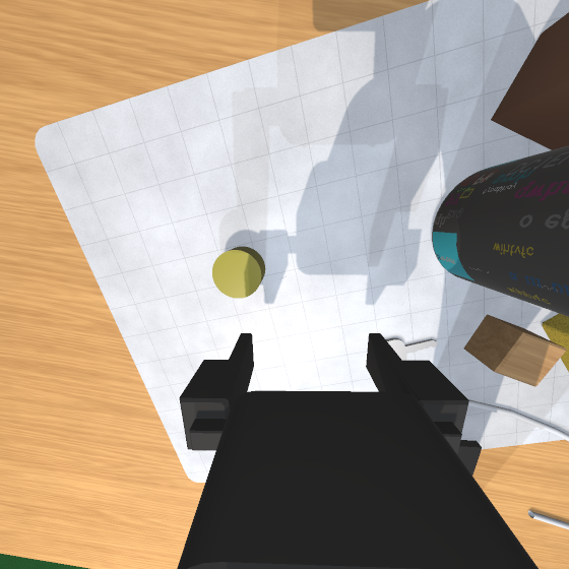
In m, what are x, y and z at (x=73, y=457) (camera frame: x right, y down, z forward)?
(-0.217, 0.179, 0.234)

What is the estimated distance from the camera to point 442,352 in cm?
18.1

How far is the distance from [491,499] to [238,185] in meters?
0.37

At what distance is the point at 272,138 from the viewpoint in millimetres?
146

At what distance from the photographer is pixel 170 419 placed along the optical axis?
0.21 metres

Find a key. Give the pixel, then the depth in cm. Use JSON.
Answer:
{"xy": [411, 346], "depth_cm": 17.8}

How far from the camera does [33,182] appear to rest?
0.16m

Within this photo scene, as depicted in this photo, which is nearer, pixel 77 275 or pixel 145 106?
pixel 145 106

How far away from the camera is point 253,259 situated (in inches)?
5.79

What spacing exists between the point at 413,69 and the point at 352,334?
0.569 ft

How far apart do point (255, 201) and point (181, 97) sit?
7.6cm

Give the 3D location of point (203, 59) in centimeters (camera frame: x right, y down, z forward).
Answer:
(-4.9, -13.5, 13.7)

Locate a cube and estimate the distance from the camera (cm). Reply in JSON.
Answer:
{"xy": [513, 351], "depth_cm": 14.5}

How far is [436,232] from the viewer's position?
5.82 inches

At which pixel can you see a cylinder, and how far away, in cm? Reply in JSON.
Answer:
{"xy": [239, 271], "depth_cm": 15.0}

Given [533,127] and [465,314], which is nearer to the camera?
[533,127]

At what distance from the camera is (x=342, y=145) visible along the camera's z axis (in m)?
0.14

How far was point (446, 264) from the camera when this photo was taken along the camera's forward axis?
15.1 centimetres

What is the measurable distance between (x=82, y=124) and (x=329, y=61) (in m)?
0.16
